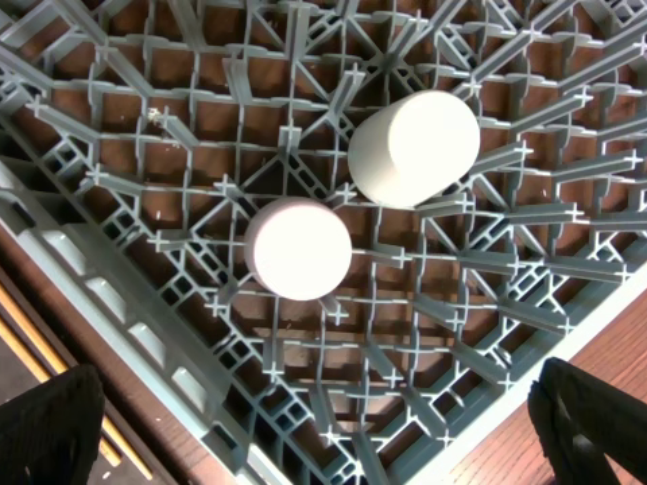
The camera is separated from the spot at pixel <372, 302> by 354 millimeters.
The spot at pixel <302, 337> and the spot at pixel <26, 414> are 290 millimeters apart.
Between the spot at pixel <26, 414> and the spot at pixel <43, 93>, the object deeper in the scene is the spot at pixel <43, 93>.
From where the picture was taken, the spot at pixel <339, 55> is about 336 millimeters away.
